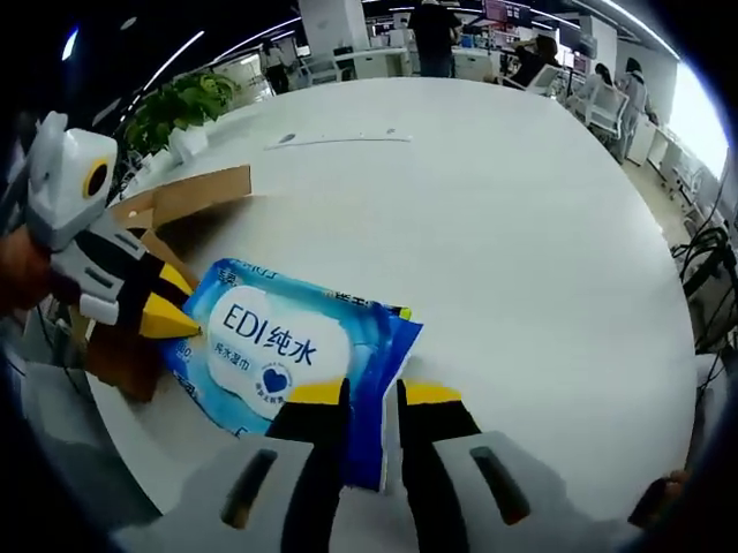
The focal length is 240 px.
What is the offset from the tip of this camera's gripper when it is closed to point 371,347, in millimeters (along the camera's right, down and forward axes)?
(-10, -14, 2)

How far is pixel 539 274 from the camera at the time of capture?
0.17m

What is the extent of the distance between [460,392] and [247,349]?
0.456 ft

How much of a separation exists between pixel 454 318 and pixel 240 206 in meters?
0.30

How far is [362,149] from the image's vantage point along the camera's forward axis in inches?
13.00

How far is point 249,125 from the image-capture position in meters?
0.60

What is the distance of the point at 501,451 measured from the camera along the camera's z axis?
0.04 m

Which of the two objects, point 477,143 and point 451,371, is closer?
point 451,371

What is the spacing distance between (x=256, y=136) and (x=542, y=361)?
673 millimetres

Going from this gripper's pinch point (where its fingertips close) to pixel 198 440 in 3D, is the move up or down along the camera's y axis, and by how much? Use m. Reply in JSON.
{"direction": "down", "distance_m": 0.086}

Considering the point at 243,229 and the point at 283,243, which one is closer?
the point at 283,243

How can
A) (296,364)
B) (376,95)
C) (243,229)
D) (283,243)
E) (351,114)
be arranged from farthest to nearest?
1. (376,95)
2. (351,114)
3. (243,229)
4. (283,243)
5. (296,364)

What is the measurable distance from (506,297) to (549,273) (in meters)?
0.05

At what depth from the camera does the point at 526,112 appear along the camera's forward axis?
398 millimetres

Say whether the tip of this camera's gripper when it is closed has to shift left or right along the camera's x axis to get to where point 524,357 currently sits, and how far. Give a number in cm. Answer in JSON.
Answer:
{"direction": "right", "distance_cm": 9.6}

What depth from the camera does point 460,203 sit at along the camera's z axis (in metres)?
0.23

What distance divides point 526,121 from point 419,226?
0.42 metres

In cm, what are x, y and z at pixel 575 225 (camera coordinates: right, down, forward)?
(22.7, -5.2, 19.2)

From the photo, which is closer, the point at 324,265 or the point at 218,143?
the point at 324,265

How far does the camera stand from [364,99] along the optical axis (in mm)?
512

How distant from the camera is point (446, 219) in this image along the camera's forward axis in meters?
0.22

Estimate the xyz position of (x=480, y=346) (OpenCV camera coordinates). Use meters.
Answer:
(0.076, 0.051, 0.149)

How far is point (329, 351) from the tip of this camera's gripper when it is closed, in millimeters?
36

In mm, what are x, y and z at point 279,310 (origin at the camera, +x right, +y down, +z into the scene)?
(-59, 25, 149)

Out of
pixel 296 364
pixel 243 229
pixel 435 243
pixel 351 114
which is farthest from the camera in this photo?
pixel 351 114

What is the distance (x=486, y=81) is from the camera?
178.9cm

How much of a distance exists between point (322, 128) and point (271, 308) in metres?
0.41
